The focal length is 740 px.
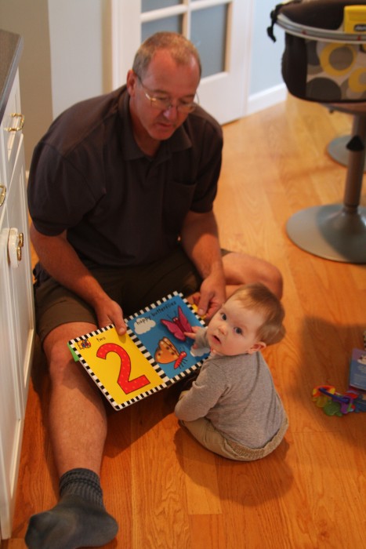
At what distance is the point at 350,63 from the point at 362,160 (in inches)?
20.1

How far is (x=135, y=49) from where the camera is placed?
9.71 ft

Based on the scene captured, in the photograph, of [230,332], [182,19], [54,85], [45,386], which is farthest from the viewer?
[182,19]

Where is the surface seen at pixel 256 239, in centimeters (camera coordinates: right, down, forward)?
(28, -13, 279)

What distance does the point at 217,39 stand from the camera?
11.4 feet

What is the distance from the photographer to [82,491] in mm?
1614

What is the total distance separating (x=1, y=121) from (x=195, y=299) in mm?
914

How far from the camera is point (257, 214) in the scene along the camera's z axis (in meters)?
2.95

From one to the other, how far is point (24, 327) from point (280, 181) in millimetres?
1640

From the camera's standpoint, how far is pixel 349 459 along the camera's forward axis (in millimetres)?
1874

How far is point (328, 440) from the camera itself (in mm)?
1926

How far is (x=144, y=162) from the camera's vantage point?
1.99m

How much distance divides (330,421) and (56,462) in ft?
2.41

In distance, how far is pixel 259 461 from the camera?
185 centimetres

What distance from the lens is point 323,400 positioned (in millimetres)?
2033

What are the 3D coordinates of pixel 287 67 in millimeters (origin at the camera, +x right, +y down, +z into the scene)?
(326, -649, 2328)

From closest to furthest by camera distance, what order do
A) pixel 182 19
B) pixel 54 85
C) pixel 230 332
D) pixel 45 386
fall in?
pixel 230 332 < pixel 45 386 < pixel 54 85 < pixel 182 19

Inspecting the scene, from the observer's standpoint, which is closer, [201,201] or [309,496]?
[309,496]

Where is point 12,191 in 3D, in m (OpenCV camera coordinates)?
(-0.38, -0.18, 1.64)

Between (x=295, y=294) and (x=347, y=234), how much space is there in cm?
42

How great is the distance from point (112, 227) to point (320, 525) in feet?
3.06

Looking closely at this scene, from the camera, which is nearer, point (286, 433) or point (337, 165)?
point (286, 433)

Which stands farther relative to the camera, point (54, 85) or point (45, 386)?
point (54, 85)
